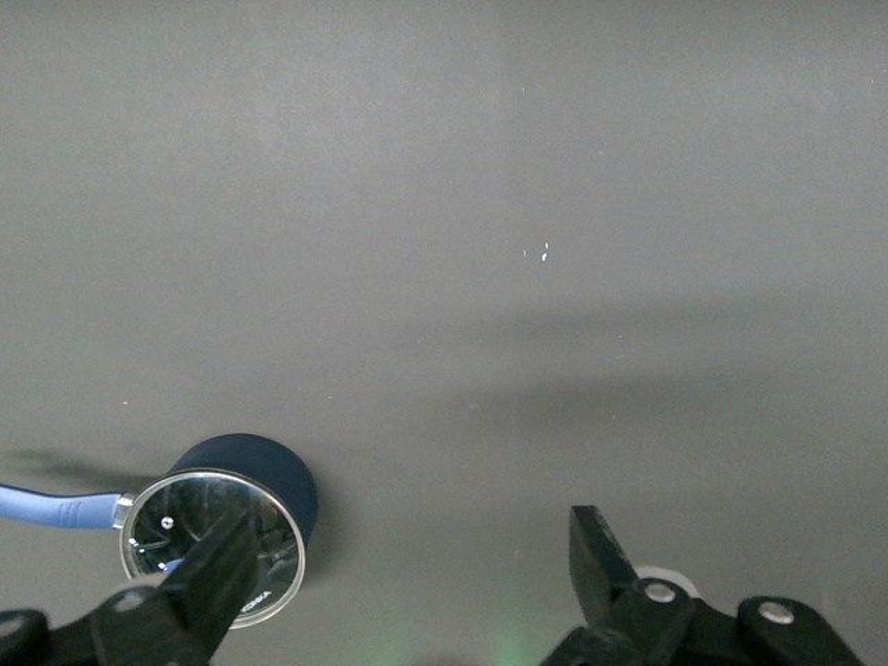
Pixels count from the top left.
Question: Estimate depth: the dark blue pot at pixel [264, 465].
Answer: 52.6 cm.

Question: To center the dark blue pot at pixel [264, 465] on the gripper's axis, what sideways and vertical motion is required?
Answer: 17.1 cm to the left; 9.3 cm down.

